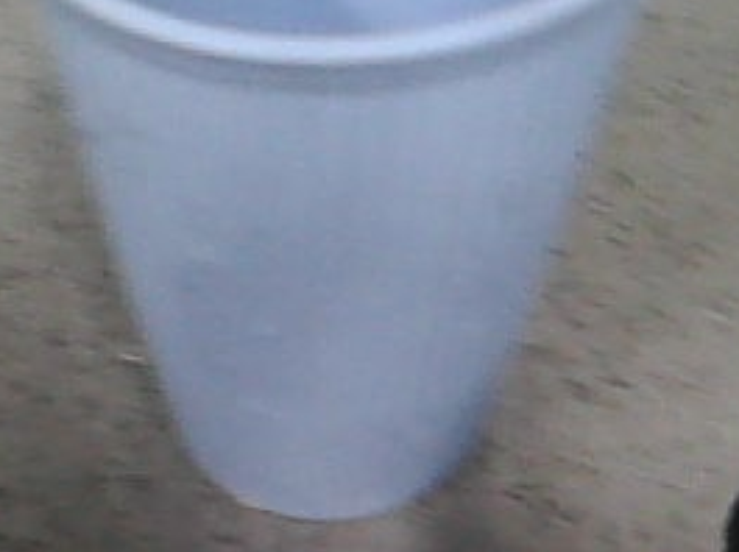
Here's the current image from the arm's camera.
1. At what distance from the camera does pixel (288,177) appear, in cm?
15.3 cm
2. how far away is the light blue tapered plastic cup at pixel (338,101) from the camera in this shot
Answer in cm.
14.2 cm
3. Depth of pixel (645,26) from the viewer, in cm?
31.8 cm
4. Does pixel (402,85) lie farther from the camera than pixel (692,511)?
no
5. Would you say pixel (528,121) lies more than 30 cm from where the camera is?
no
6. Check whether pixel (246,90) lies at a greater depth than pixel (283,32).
no
